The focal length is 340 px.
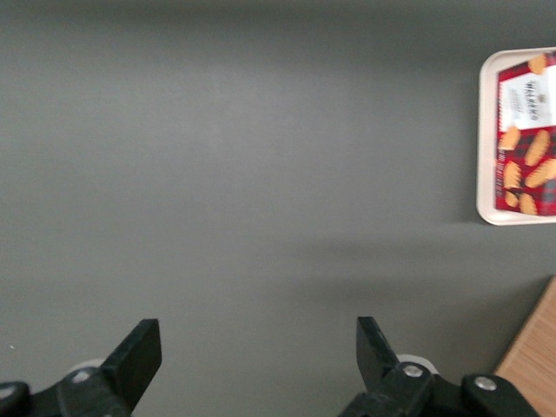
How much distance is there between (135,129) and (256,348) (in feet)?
1.38

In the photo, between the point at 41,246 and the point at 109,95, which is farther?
the point at 41,246

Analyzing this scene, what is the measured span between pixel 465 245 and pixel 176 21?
1.914 feet

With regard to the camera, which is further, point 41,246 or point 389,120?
point 41,246

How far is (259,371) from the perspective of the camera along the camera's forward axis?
1.955 feet

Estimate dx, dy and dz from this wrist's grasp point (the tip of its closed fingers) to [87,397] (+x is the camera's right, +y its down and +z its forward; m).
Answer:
(-0.040, -0.002, -0.072)

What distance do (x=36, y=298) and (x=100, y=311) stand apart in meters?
0.12

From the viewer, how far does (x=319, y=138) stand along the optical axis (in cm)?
53.6

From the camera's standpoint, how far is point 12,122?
0.55 metres

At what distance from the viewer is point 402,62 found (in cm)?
51.6

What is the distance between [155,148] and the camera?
546 millimetres

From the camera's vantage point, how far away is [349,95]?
52.6cm

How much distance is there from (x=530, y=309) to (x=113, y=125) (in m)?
0.76

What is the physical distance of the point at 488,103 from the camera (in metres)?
0.52

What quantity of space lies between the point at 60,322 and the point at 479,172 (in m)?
0.76

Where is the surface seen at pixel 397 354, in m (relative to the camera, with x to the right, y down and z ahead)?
(0.203, 0.245, 0.583)

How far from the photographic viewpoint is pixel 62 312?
0.59 meters

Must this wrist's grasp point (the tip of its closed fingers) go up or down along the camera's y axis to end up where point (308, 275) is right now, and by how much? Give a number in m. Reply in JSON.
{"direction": "down", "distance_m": 0.053}

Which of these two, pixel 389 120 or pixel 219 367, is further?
pixel 219 367

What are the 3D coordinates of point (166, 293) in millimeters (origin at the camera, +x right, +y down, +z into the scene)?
(-197, 138, 580)

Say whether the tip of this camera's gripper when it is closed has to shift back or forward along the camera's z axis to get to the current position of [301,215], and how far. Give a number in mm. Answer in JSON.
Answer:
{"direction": "forward", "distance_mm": 391}

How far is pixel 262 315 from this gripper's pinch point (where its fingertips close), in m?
0.44

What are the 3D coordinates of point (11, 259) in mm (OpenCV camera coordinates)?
(-466, 80, 580)

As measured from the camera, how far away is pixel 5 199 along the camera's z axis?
565mm

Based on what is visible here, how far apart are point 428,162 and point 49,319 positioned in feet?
2.30
